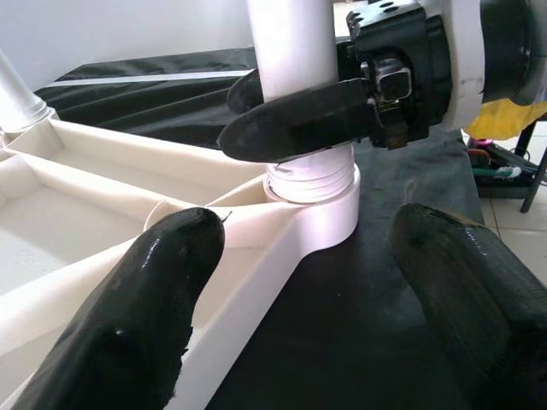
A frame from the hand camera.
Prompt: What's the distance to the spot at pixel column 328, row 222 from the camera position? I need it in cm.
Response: roughly 20.8 centimeters

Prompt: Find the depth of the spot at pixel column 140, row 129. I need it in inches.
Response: roughly 14.4 inches

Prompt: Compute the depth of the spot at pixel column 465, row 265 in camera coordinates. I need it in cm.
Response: roughly 6.8 centimeters

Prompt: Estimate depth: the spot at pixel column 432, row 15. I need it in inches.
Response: roughly 5.4 inches

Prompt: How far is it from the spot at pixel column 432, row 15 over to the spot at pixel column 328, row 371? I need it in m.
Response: roughly 0.160 meters

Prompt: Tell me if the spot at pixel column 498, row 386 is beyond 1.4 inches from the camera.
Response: yes

